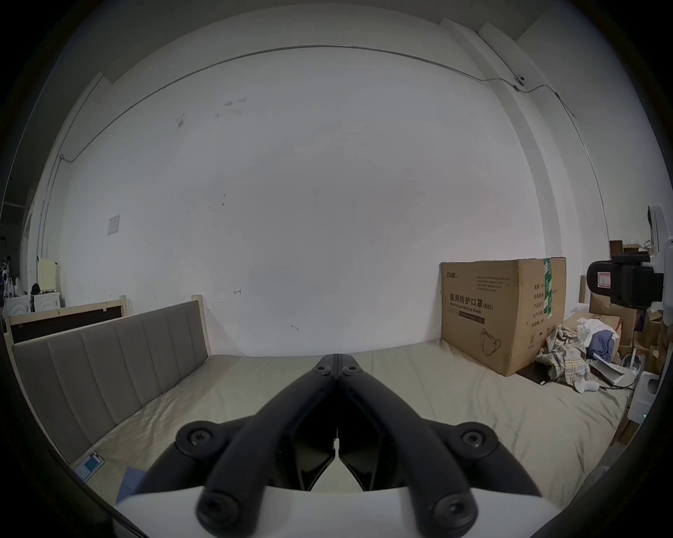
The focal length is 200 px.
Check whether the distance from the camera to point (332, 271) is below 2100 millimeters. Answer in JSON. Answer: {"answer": true}
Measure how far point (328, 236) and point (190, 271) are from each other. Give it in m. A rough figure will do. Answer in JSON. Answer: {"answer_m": 0.91}
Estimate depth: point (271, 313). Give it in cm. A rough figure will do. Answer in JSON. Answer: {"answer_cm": 109}
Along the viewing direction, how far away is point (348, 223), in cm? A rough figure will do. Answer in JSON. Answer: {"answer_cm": 111}
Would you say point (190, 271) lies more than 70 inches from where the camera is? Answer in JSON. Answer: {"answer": false}
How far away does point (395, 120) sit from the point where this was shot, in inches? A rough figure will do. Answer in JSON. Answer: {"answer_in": 44}
